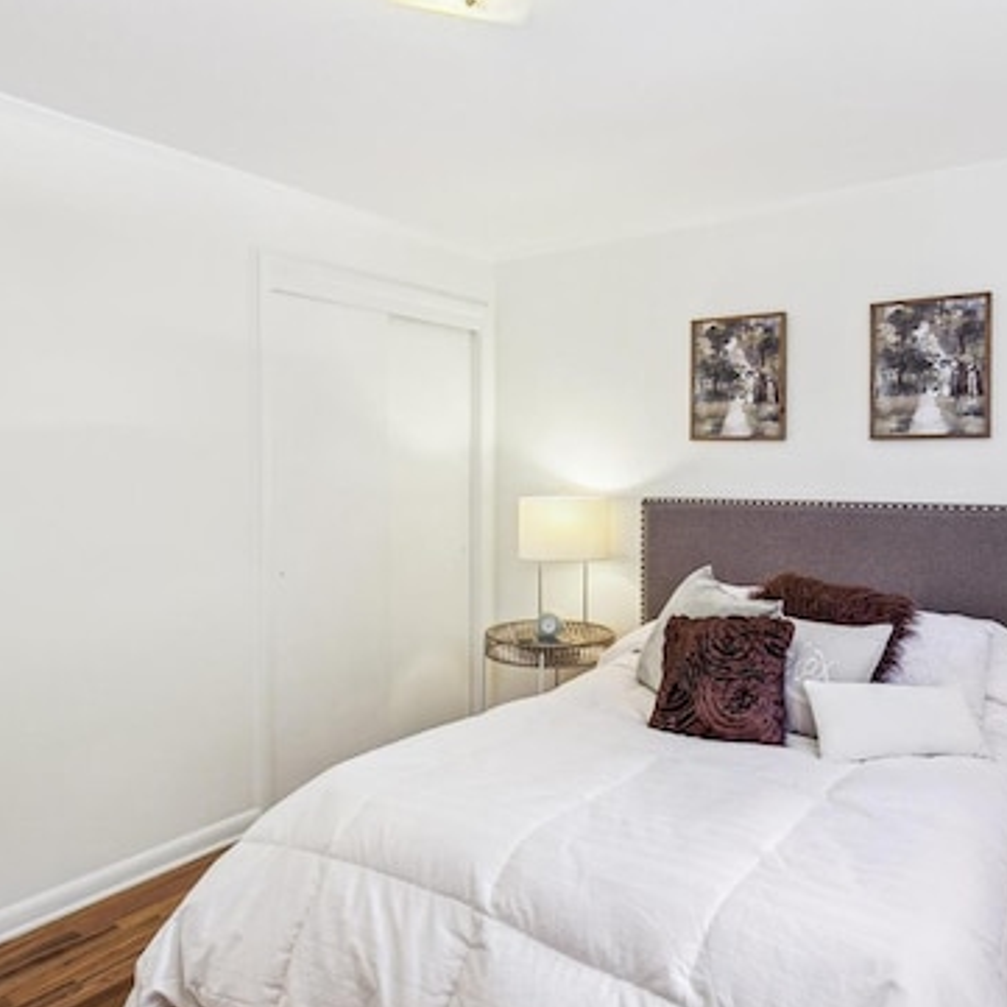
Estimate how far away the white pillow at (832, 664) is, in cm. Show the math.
Edges: (812, 620), (812, 736)
Actual span ≈ 32.1 cm
Span in the image = 736 − 620 = 116 px
Focal length ≈ 890 px
Distance from the camera = focal length × actual span ÷ span in the image = 890 × 32.1 ÷ 116 = 246.3 cm
